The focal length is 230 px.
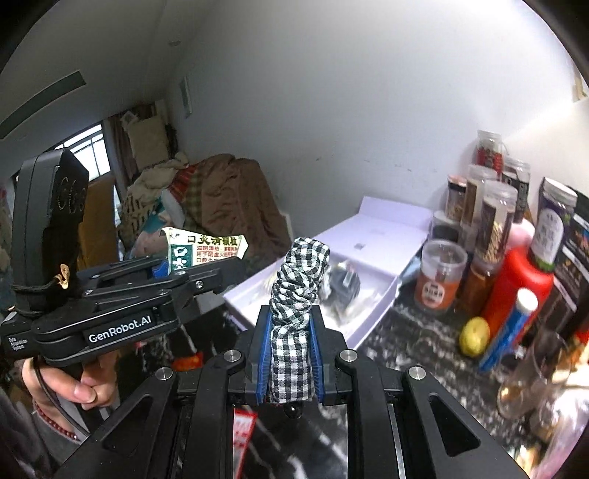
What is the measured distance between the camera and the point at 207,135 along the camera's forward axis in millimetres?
1498

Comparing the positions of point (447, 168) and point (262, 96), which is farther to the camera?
point (262, 96)

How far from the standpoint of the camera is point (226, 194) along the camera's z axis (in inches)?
34.00

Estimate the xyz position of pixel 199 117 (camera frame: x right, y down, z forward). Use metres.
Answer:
(-0.737, -1.081, 1.486)

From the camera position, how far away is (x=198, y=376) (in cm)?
6.5

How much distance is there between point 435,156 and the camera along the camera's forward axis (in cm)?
42.2

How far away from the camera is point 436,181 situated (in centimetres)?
44.9

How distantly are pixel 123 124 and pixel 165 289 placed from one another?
11.277 ft

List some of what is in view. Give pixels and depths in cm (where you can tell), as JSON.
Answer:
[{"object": "dark speckled counter", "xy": [398, 354], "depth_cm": 29.7}, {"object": "red bottle", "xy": [515, 284]}, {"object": "glass", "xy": [530, 372]}, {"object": "small yellow fruit", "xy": [475, 337], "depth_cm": 23.3}]

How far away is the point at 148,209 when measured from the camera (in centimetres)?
177.3

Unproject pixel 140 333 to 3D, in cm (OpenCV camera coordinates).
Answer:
(-6.8, 3.7, 8.1)

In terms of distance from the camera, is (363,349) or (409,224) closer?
(363,349)

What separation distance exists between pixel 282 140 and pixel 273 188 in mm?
266

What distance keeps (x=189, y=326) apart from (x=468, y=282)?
1.759ft

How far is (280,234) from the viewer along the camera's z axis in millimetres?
1023

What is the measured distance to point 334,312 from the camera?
37.7cm

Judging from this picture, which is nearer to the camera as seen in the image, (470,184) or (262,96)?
(470,184)

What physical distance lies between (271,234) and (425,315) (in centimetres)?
77.0
